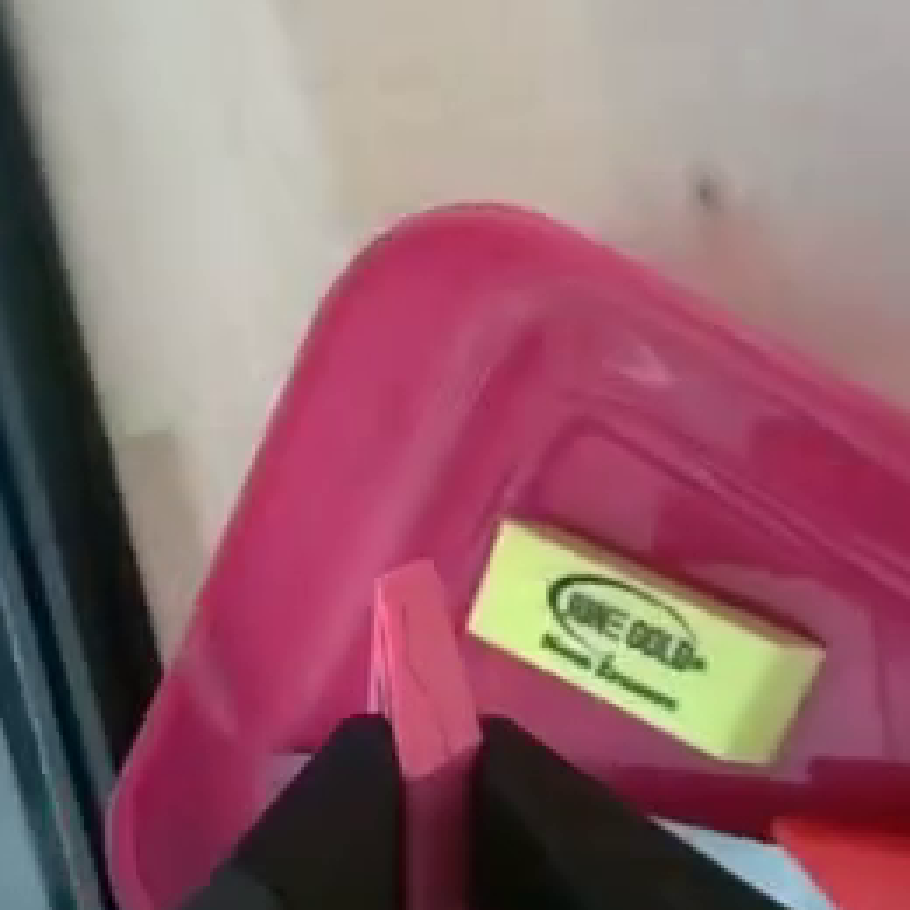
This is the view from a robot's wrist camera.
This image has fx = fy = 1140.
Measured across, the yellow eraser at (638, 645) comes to 0.021m.
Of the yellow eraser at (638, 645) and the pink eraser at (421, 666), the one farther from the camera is the yellow eraser.
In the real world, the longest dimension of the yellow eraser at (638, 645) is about 0.050m.
